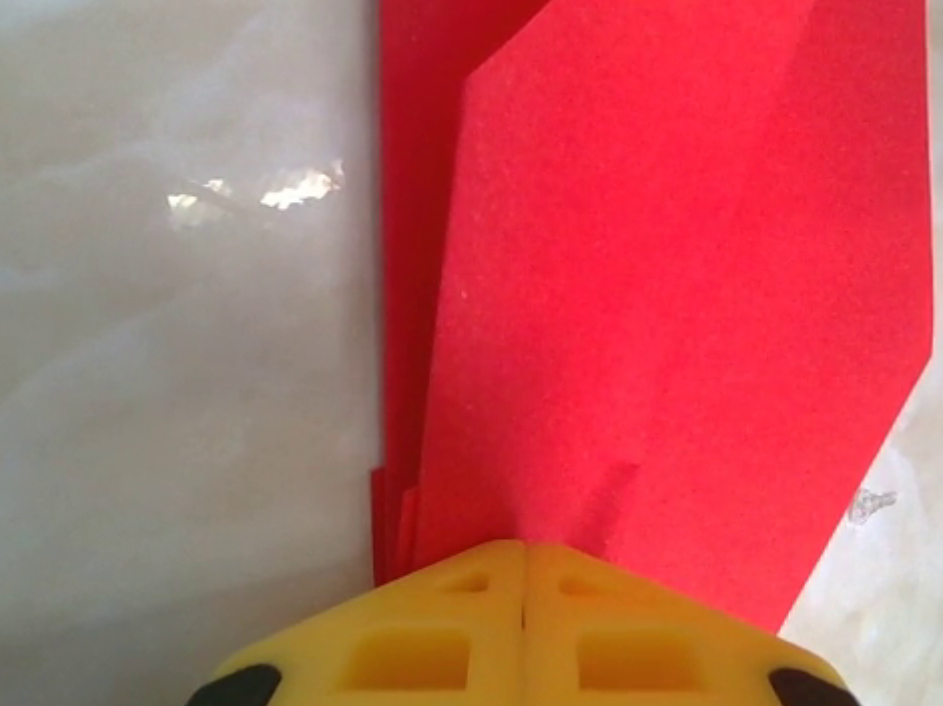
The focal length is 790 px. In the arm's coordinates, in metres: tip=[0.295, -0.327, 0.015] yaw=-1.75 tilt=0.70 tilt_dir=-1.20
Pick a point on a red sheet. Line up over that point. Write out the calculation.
Red sheet: at (655, 19)
Where the gripper would land: (513, 575)
Error right in the picture: about 0.020 m
Error up in the picture: about 0.068 m
Picture right, in the arm's axes = (cos(yaw), sin(yaw)) = (cos(-1.75), sin(-1.75)) = (-0.178, -0.984)
Picture up, in the arm's axes = (-sin(yaw), cos(yaw)) = (0.984, -0.178)
Move = error right * picture right + error up * picture up = 0.020 * (-0.178, -0.984) + 0.068 * (0.984, -0.178) = (0.063, -0.032) m
Target = tip + move = (0.295, -0.327) + (0.063, -0.032) = (0.358, -0.359) m
Length of the move = sqrt(0.063^2 + (-0.032)^2) = 0.071 m
Lined up already (within 0.02 m)? 0.071 >= 0.02, so no
